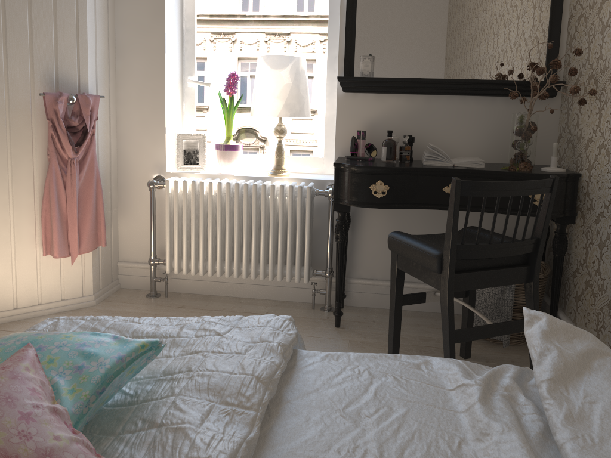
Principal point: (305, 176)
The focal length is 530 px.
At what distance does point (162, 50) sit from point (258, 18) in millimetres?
582

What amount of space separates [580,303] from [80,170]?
2.43 meters

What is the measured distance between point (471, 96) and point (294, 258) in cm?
127

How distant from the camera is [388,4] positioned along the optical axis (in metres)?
2.69

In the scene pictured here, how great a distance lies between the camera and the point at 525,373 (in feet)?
3.91

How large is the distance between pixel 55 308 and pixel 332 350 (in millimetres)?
1433

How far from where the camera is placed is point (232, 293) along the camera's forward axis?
2.99 metres

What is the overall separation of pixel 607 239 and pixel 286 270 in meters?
1.49

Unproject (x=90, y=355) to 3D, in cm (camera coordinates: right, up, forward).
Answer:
(-38, -32, 94)

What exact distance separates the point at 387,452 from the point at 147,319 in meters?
0.72

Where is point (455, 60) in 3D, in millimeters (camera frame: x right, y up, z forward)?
(764, 588, 2680)

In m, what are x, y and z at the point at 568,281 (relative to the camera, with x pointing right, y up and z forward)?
(1.21, -0.48, 2.42)

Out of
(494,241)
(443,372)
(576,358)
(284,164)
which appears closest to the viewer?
(576,358)

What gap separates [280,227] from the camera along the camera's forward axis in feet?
9.01

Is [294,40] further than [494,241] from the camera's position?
Yes

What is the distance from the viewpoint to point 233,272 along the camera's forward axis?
9.39 feet

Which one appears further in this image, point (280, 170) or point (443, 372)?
point (280, 170)

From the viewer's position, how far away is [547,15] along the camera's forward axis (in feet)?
8.52

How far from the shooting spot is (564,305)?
247 centimetres

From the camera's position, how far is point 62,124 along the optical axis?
8.33 ft

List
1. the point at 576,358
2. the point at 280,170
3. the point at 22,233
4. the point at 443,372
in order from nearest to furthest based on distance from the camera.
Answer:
the point at 576,358
the point at 443,372
the point at 22,233
the point at 280,170

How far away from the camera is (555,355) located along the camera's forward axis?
1065mm

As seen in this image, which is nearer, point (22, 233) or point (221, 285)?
point (22, 233)
